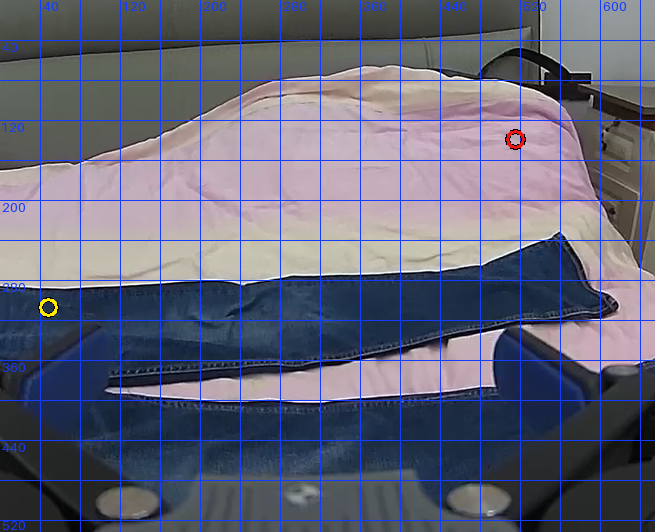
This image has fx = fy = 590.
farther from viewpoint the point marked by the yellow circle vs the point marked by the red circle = the point marked by the red circle
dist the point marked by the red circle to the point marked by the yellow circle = 0.92 meters
